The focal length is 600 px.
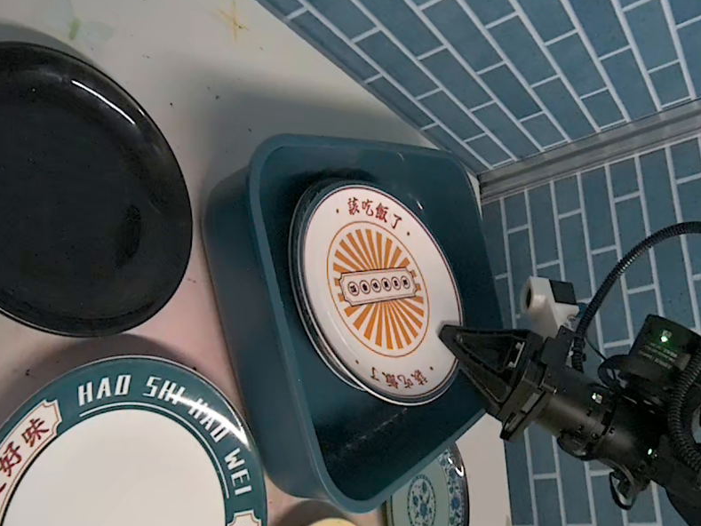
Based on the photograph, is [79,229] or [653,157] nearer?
[79,229]

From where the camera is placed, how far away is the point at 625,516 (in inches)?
27.79

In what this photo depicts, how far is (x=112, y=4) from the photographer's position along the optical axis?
42.3 centimetres

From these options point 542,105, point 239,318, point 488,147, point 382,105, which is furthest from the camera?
point 488,147

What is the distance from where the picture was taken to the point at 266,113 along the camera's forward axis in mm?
521

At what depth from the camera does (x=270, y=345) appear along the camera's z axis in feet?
1.26

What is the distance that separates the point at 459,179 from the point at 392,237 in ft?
0.52

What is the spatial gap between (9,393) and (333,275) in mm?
220

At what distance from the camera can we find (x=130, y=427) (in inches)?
14.03

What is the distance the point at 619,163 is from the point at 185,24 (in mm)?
606

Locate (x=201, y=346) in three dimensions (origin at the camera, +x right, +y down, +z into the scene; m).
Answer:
(-0.098, 0.054, 0.416)

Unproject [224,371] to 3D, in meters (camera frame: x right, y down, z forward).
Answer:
(-0.085, 0.073, 0.425)

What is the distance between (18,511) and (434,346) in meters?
0.31

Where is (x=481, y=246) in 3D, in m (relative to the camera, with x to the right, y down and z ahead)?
(0.147, -0.014, 0.650)

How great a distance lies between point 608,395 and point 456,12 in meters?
0.37

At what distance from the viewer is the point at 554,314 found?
0.52m

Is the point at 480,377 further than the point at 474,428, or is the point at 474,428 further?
the point at 474,428

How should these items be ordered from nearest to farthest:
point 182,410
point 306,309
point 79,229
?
point 79,229 < point 182,410 < point 306,309

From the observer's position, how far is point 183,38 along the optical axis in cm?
46.5

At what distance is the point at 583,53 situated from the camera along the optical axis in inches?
25.75

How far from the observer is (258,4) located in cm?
54.3

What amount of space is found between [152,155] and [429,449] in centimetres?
28.3

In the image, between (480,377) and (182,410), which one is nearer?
(182,410)
